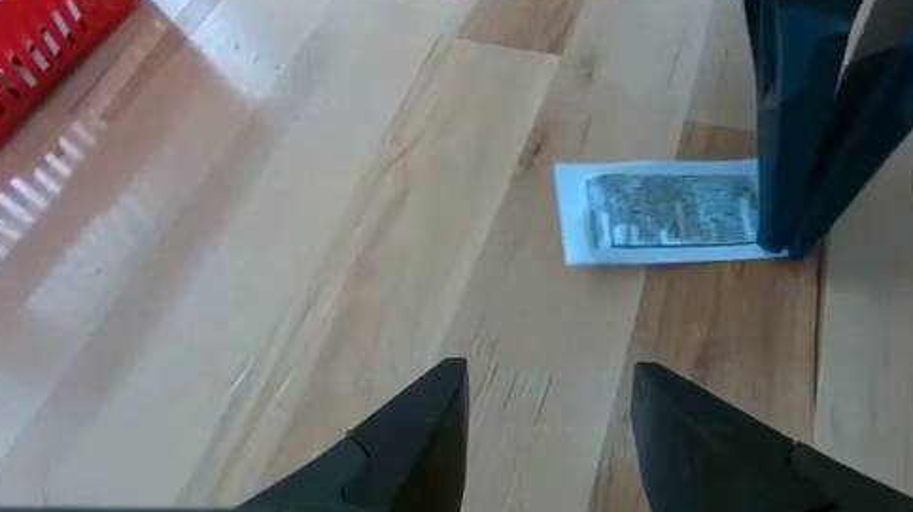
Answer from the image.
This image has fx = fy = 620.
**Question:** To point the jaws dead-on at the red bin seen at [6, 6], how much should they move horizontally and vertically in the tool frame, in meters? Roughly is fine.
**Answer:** Left 0.16 meters and up 0.07 meters

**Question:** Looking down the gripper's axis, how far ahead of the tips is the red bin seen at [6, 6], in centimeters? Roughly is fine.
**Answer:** Approx. 11 centimeters

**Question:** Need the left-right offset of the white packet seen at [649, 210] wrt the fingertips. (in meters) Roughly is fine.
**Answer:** Right 0.03 meters

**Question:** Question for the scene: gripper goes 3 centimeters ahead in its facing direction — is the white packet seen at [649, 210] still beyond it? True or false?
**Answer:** True

